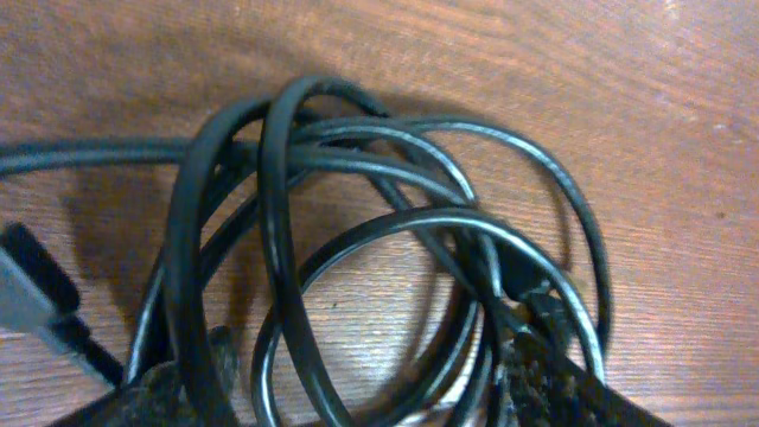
For alignment with the black plug at 38,290, what lateral step should the arm take? Reply in plain English.
=> 6.8 centimetres to the left, approximately.
Should the arm shift up or down, in the image from its camera, to be aimed at the black plug at 38,290? Reply in plain English.
=> The gripper should go up.
